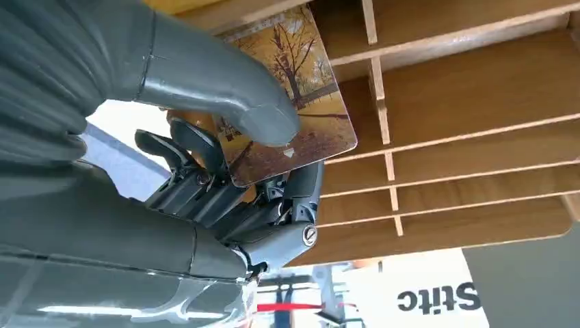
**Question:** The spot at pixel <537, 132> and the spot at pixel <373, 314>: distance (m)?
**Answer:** approx. 0.913 m

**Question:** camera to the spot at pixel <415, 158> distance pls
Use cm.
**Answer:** approx. 18.1 cm

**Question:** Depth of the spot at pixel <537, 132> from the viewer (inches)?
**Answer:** approx. 6.6 in

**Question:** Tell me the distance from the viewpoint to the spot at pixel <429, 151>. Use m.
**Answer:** approx. 0.180 m

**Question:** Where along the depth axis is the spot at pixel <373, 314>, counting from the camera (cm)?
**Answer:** approx. 92.9 cm

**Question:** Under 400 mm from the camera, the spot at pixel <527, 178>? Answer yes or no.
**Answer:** yes

